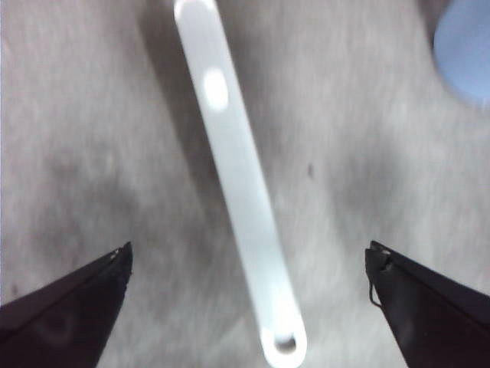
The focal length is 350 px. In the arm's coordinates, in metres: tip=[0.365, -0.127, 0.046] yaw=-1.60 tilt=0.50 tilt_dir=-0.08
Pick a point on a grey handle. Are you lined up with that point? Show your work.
Grey handle: at (241, 199)
Spot straight below the gripper: (249, 252)
Offset right in the image ≈ -0.004 m
Offset up in the image ≈ 0.023 m
Image right, in the arm's axes = (cos(yaw), sin(yaw)) = (cos(-1.60), sin(-1.60)) = (-0.029, -1.000)
Image up, in the arm's axes = (-sin(yaw), cos(yaw)) = (1.000, -0.029)
Move = offset right × image right + offset up × image up = -0.004 × (-0.029, -1.000) + 0.023 × (1.000, -0.029) = (0.023, 0.003) m
New position = tip + move = (0.365, -0.127) + (0.023, 0.003) = (0.388, -0.124) m
Length of the move = √(0.023² + 0.003²) = 0.023 m
Lined up (within 0.02 m)? 0.023 ≥ 0.02, so no
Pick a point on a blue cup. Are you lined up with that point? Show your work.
Blue cup: at (467, 46)
Spot straight below the gripper: (249, 252)
Offset right in the image ≈ 0.091 m
Offset up in the image ≈ 0.086 m
Image right, in the arm's axes = (cos(yaw), sin(yaw)) = (cos(-1.60), sin(-1.60)) = (-0.029, -1.000)
Image up, in the arm's axes = (-sin(yaw), cos(yaw)) = (1.000, -0.029)
Move = offset right × image right + offset up × image up = 0.091 × (-0.029, -1.000) + 0.086 × (1.000, -0.029) = (0.083, -0.093) m
New position = tip + move = (0.365, -0.127) + (0.083, -0.093) = (0.448, -0.220) m
Length of the move = √(0.083² + (-0.093)²) = 0.125 m
Lined up (within 0.02 m)? 0.125 ≥ 0.02, so no
